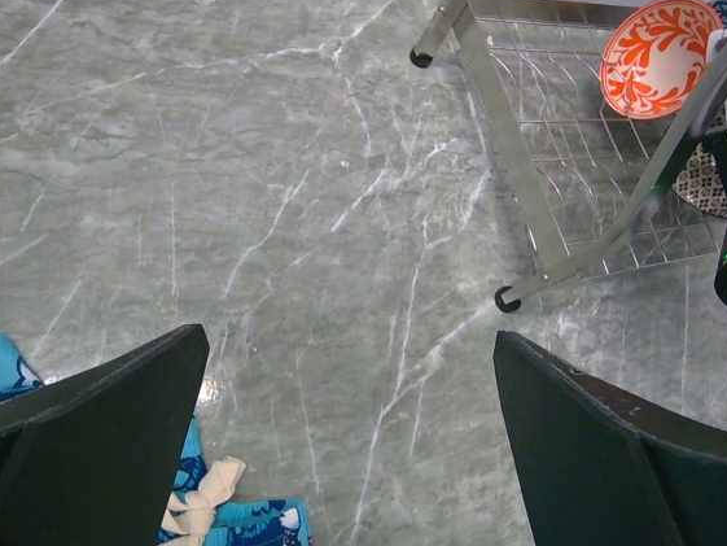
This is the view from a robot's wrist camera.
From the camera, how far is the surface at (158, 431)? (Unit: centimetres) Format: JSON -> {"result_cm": 11.7}
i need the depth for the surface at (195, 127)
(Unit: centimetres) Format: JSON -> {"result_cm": 40.8}
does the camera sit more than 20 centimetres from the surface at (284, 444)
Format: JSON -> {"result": true}
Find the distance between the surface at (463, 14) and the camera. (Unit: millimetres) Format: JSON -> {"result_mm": 453}
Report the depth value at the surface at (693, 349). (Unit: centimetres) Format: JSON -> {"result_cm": 50.0}
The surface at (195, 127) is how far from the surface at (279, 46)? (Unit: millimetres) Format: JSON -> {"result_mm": 121}
